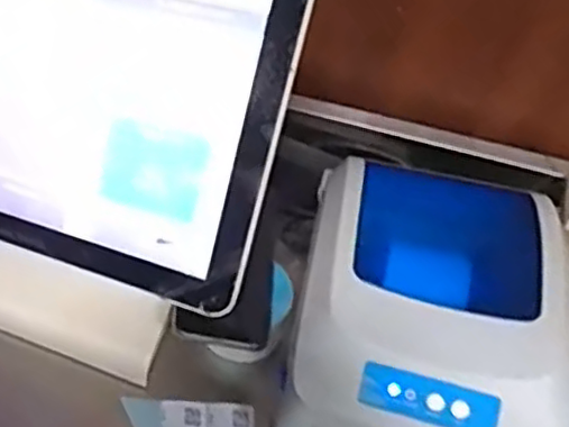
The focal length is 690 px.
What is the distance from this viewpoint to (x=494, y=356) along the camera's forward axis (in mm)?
509

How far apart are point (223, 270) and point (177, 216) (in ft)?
0.166

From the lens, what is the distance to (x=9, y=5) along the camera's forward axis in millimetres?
470

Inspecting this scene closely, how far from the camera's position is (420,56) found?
0.696m

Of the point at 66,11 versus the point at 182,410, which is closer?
the point at 66,11

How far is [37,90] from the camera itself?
0.493 m

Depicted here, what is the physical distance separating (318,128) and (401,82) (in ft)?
0.292

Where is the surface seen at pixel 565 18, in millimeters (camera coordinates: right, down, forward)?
(225, -166, 649)

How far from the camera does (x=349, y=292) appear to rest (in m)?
0.515

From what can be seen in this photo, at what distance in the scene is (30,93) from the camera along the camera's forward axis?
49.6 cm

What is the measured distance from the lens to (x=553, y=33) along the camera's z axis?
660 millimetres

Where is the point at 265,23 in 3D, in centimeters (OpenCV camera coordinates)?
(-1.4, -12.5, 45.6)

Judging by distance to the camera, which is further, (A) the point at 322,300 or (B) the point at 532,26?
(B) the point at 532,26

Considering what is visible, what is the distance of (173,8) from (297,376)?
26.9 centimetres

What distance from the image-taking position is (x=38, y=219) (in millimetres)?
516

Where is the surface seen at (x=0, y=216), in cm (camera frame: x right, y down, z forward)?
(-22.7, 0.4, 52.1)

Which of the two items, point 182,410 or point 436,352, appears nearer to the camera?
point 436,352

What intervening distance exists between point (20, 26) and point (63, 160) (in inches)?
4.19

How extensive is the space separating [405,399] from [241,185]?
0.174 metres

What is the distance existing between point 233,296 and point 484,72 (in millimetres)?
344

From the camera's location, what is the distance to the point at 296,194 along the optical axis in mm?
746
